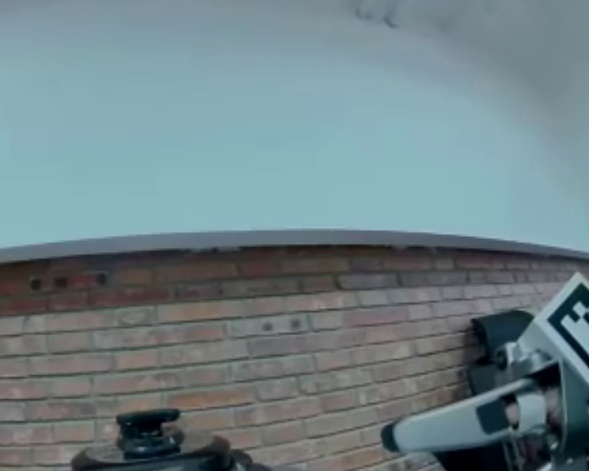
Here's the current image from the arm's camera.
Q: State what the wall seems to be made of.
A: The wall seems to be made of reddish-brown bricks with mortar between them.
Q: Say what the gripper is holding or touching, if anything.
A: Nothing that can be seen
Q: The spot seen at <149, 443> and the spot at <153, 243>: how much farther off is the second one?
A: 15.6 inches
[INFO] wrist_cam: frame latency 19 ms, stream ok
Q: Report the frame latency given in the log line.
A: 19 ms
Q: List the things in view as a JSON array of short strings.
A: ["brick wall", "pale blue surface", "dark round object with a knob on top", "grey gripper part", "black and white square marker"]
